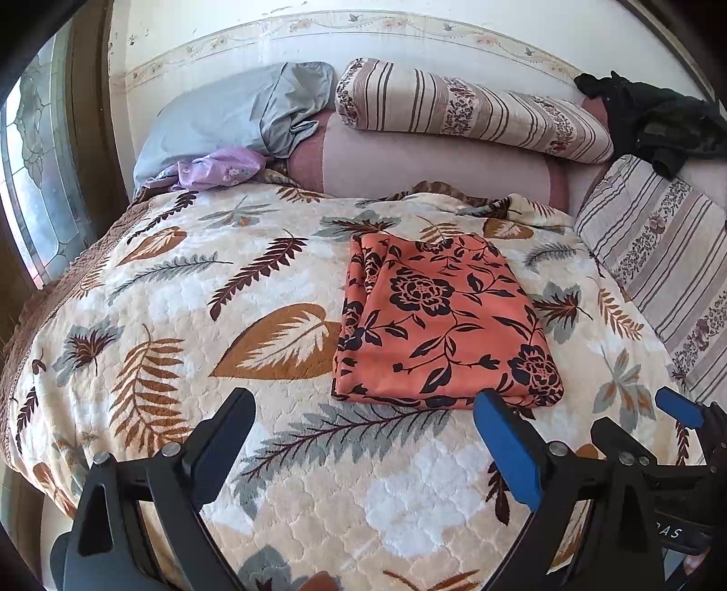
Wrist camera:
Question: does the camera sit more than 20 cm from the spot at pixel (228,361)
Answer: yes

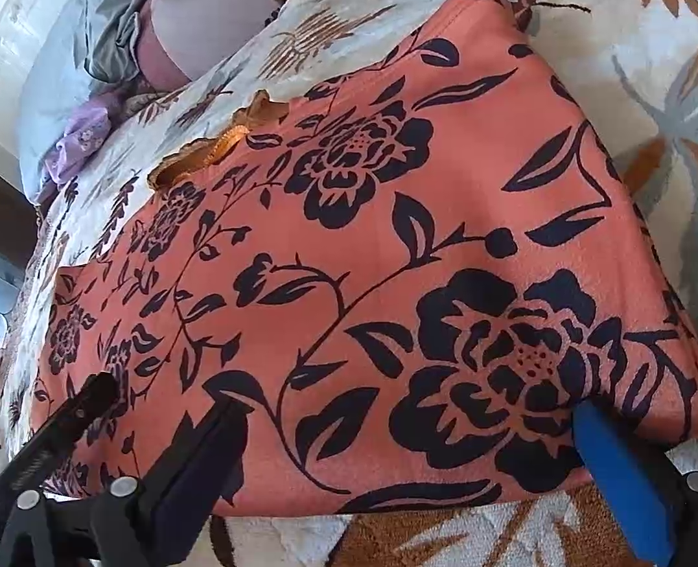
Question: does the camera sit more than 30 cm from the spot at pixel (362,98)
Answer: no

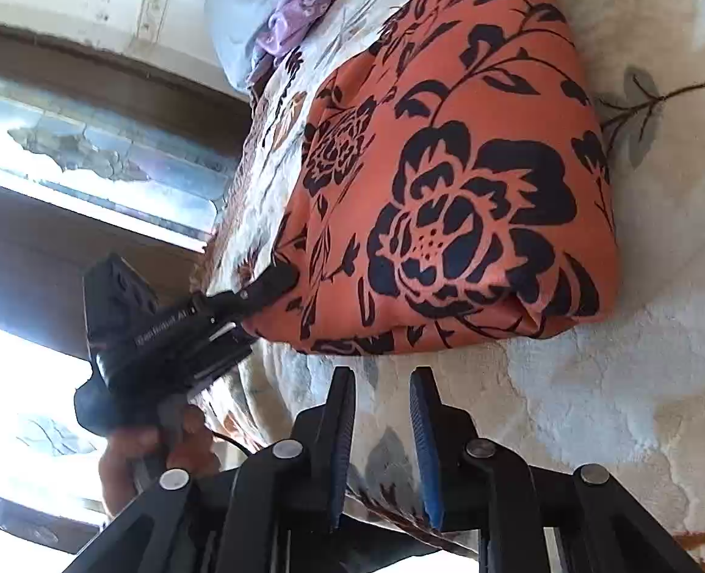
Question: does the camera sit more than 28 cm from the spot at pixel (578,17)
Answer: no

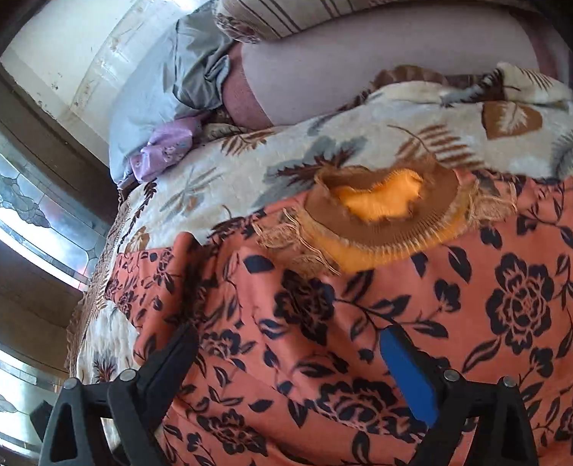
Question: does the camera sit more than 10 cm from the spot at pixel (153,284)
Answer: yes

